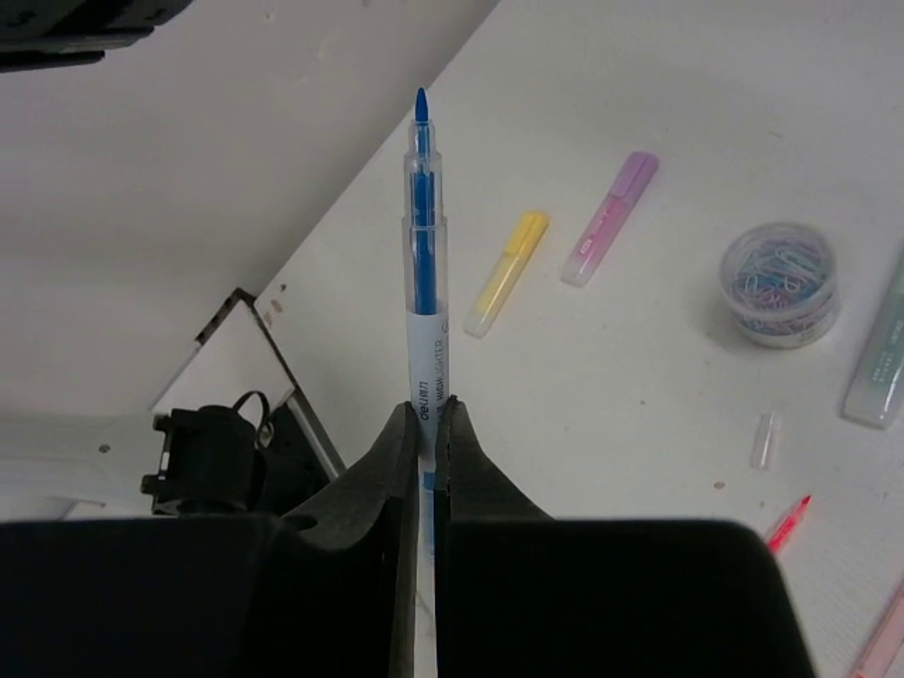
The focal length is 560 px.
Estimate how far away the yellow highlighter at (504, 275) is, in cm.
47.2
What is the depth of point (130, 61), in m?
0.531
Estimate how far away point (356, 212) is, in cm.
64.6
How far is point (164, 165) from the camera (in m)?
0.598
